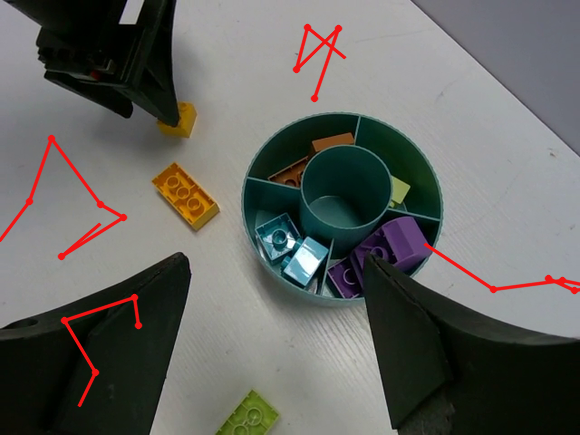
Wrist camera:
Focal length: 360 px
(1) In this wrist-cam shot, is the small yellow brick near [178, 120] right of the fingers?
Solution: no
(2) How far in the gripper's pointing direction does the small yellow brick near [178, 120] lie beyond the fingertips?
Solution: 23.1cm
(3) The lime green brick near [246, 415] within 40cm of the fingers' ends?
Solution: yes
